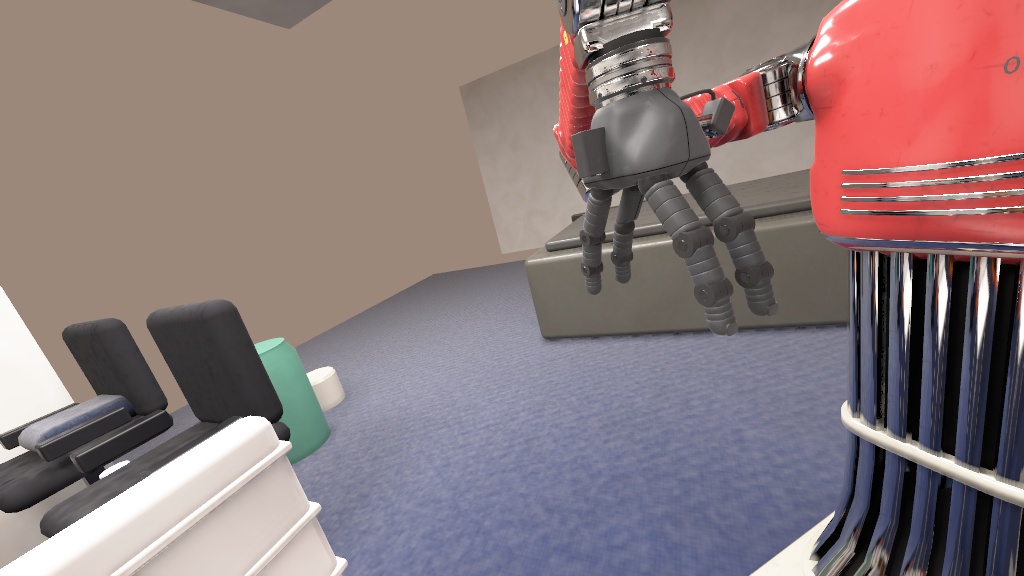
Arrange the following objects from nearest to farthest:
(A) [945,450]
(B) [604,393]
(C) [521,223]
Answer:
1. (A) [945,450]
2. (B) [604,393]
3. (C) [521,223]

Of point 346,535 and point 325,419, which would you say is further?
point 325,419

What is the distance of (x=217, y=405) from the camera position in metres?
1.287

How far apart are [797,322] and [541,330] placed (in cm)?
148.9

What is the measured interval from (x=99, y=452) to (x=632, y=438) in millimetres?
1867

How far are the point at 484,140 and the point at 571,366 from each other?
196.15 inches

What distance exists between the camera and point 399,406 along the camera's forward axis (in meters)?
2.287

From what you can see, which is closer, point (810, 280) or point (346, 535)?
point (346, 535)

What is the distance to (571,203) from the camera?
19.561ft

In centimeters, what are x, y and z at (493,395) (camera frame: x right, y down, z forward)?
(-10.7, 62.3, 213.9)

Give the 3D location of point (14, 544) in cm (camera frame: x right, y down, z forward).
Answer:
(-223.2, 115.1, 165.6)

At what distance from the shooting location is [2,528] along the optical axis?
1633mm

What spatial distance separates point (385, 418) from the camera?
7.186ft

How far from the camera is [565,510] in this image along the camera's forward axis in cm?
129.2

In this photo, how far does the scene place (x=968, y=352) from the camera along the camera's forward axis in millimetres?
473

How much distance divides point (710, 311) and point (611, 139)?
133mm

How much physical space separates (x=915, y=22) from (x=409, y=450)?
80.57 inches

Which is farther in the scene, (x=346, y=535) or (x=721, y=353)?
(x=721, y=353)

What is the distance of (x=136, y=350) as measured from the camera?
1.591 meters

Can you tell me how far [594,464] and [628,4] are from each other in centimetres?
152.3

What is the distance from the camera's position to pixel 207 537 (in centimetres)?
46.3

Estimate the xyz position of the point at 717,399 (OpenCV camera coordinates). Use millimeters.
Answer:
(914, 496, 1643)

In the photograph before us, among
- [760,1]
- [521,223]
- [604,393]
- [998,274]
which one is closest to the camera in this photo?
[998,274]
